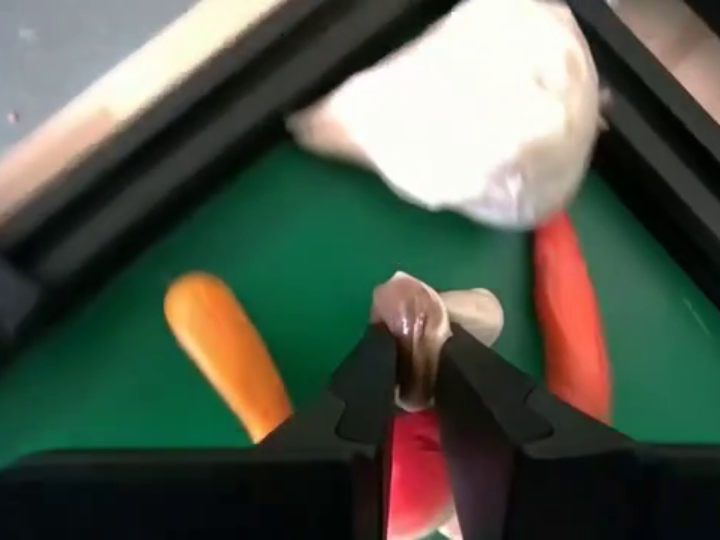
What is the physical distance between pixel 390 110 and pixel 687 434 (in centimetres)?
11.5

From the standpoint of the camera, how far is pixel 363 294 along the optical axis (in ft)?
0.423

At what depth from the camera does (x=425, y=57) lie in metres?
0.107

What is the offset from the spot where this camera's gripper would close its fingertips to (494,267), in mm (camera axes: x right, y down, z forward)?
(21, -19, 20)

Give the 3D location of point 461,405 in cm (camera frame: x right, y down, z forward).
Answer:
(1.7, 2.3, 8.2)

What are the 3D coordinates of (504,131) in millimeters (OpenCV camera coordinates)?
(30, -28, 98)

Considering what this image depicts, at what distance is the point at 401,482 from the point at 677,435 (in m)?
0.079

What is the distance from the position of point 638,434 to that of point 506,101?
94mm

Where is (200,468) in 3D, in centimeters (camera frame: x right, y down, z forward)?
(-1.1, 1.4, 3.4)

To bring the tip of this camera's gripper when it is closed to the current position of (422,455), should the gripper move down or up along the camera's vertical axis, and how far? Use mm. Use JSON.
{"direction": "down", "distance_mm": 22}

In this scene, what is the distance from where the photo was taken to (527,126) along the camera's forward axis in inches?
3.85

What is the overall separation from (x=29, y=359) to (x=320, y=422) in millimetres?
103

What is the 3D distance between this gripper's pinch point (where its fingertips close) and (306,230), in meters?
0.047

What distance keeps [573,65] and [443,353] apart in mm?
66

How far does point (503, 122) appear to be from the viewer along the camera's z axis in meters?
0.099

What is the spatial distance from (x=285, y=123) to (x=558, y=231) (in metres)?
0.074

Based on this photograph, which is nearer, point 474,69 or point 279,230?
point 474,69

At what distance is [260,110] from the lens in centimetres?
11.5

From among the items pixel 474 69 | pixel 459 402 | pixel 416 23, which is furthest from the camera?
pixel 416 23

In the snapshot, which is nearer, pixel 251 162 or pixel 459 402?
pixel 459 402

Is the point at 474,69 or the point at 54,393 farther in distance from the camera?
the point at 54,393

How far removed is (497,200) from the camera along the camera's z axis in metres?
0.103

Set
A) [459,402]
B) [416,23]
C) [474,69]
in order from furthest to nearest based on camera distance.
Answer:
[416,23]
[474,69]
[459,402]

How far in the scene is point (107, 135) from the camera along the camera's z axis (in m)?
0.113

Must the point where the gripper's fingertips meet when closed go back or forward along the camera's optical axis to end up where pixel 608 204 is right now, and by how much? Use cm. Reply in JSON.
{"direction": "forward", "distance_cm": 2.3}

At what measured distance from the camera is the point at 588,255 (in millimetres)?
130

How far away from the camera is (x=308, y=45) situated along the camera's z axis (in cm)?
11.8
